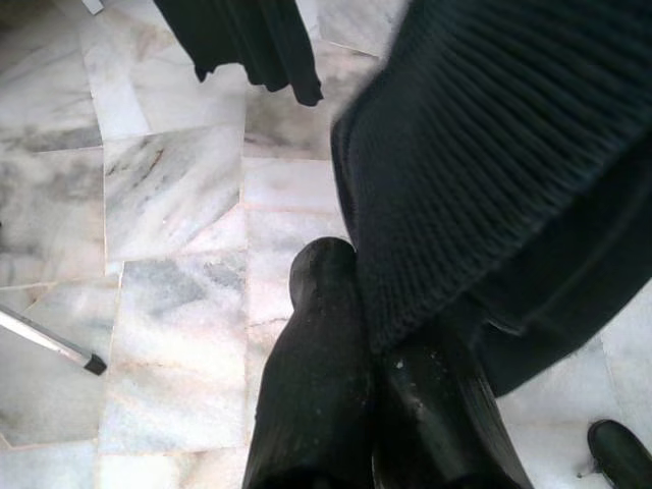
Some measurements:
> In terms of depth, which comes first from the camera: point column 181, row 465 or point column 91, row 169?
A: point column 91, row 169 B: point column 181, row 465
B
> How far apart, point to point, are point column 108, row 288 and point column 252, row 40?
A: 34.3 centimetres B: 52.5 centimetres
B
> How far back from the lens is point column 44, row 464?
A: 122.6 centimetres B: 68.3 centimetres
B
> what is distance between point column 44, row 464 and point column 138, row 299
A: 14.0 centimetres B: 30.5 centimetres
B
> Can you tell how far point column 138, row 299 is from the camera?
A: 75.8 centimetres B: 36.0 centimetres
A
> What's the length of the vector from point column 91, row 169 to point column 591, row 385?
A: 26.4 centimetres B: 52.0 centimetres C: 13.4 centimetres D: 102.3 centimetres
D
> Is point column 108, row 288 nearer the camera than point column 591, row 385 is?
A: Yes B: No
B
